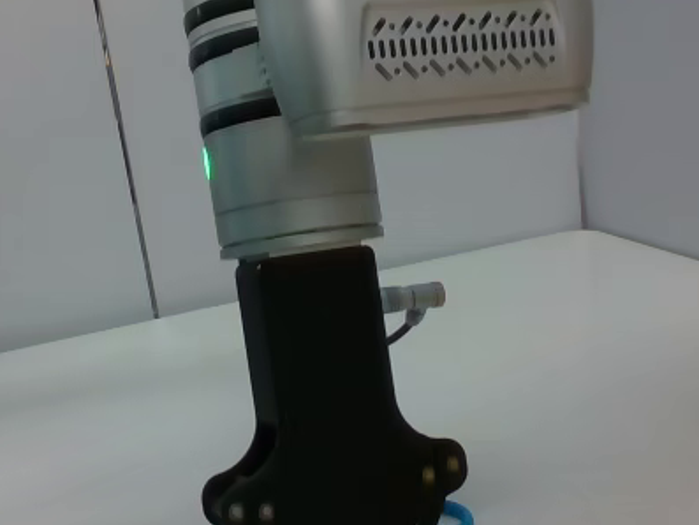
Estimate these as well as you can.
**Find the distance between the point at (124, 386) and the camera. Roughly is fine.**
74 centimetres.

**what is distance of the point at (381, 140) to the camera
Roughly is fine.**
94 centimetres.

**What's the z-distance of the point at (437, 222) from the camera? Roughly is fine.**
97 centimetres.

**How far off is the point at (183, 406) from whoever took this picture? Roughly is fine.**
69 centimetres.

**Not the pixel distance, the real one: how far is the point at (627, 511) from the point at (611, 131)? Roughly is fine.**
51 centimetres.

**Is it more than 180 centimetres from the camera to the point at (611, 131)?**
No.

